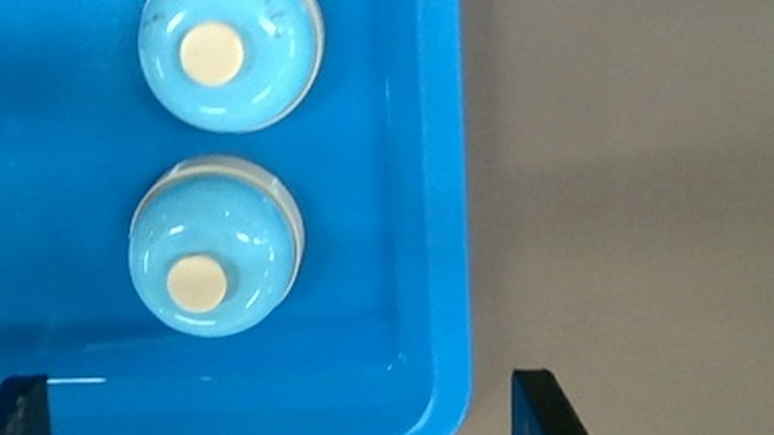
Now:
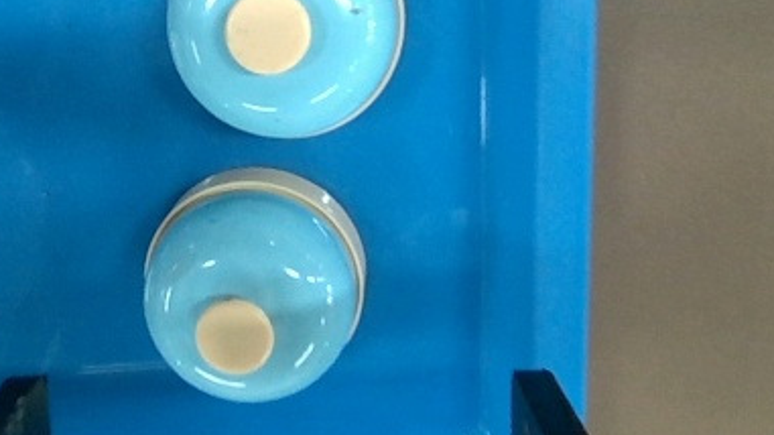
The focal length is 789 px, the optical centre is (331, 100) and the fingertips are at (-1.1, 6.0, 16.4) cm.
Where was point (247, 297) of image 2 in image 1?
[206, 254]
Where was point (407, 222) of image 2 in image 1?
[334, 191]
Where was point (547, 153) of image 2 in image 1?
[428, 137]
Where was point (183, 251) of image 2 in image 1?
[157, 221]
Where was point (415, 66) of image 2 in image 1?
[335, 70]
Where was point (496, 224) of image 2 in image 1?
[399, 193]
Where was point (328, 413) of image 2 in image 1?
[280, 347]
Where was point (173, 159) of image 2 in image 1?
[149, 150]
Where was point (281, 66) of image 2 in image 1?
[222, 79]
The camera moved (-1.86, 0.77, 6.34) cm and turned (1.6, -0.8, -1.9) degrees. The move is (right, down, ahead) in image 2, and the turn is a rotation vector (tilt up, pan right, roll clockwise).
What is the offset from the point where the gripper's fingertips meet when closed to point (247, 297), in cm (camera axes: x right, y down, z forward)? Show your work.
In image 1: (206, 254)
Lens distortion: small
Corrected for the turn = (206, 254) rotated by (-1.6, 0.8, 1.9) degrees = (211, 273)
Disparity in x = 211 - 247 = -36 px
Pixels from centre = 211 - 331 = -120 px
Depth = (focal length * move right - pixels from centre * move ahead) / disparity = (789 * (-1.86) - (-120) * 6.34) / (-36) = (-1467.54 - (-760.8)) / (-36) = -706.74 / (-36) = 19.6 cm
Right of the camera = (x - centre x) * depth / focal length = (247 - 331) * 19.6 / 789 = -2.1 cm
Down from the camera = (y - centre y) * depth / focal length = (297 - 100) * 19.6 / 789 = 4.9 cm
Offset = (right, down, depth) - fingertips = (-2.1, 4.9, 19.6) - (-1.1, 6.0, 16.4) = (-1.0, -1.1, 3.2) cm
Would the fingertips close on that exact spot? no
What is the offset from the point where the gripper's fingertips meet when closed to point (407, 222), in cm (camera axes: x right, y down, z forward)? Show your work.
In image 1: (334, 191)
Lens distortion: small
Corrected for the turn = (334, 191) rotated by (-1.6, 0.8, 1.9) degrees = (342, 214)
Disparity in x = 342 - 407 = -65 px
Pixels from centre = 342 - 331 = 11 px
Depth = (focal length * move right - pixels from centre * move ahead) / disparity = (789 * (-1.86) - 11 * 6.34) / (-65) = (-1467.54 - 69.74) / (-65) = -1537.28 / (-65) = 23.7 cm
Right of the camera = (x - centre x) * depth / focal length = (407 - 331) * 23.7 / 789 = 2.3 cm
Down from the camera = (y - centre y) * depth / focal length = (222 - 100) * 23.7 / 789 = 3.7 cm
Offset = (right, down, depth) - fingertips = (2.3, 3.7, 23.7) - (-1.1, 6.0, 16.4) = (3.4, -2.3, 7.3) cm
Would the fingertips close on that exact spot? no
